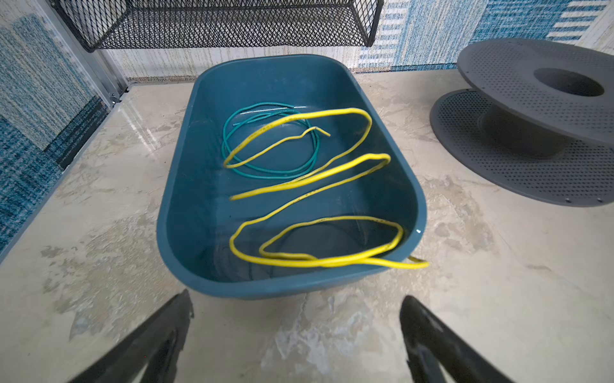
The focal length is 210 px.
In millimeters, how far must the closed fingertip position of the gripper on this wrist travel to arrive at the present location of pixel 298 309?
71

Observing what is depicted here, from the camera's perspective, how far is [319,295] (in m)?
0.16

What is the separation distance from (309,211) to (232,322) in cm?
10.4

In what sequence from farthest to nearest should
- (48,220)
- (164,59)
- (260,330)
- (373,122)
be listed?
1. (164,59)
2. (48,220)
3. (373,122)
4. (260,330)

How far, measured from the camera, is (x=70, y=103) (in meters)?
0.32

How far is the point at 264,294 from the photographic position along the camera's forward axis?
0.10m

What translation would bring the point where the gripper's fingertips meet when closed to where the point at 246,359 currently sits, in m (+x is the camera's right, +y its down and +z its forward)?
(-0.031, 0.056, 0.046)

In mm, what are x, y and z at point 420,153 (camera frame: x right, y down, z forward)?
(148, -35, 252)

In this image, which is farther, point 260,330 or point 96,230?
point 96,230

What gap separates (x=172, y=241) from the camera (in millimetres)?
123

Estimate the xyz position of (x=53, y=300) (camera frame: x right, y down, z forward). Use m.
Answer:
(-0.182, 0.082, 0.162)

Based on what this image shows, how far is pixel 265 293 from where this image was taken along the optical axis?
0.339 ft

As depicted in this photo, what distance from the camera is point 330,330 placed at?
0.487 feet

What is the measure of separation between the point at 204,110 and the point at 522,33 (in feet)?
1.82

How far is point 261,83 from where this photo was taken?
0.901 feet

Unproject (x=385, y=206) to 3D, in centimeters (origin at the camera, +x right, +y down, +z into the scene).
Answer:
(7.1, 1.5, 16.9)

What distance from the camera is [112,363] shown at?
61 millimetres

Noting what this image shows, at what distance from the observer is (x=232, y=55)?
367mm

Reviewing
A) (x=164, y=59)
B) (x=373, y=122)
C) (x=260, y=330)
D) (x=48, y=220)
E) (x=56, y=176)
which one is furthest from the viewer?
(x=164, y=59)

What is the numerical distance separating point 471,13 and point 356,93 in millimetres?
329

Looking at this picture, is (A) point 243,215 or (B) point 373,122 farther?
(A) point 243,215

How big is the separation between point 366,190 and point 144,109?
325 millimetres

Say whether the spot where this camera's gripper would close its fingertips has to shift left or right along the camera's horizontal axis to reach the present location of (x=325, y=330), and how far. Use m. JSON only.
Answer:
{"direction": "right", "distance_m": 0.022}

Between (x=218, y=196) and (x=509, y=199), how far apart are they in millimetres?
288

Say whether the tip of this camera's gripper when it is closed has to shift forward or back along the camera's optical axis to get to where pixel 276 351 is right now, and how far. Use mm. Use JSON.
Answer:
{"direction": "forward", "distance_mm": 48}

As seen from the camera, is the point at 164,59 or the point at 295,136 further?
the point at 164,59

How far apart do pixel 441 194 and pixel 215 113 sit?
26.0 centimetres
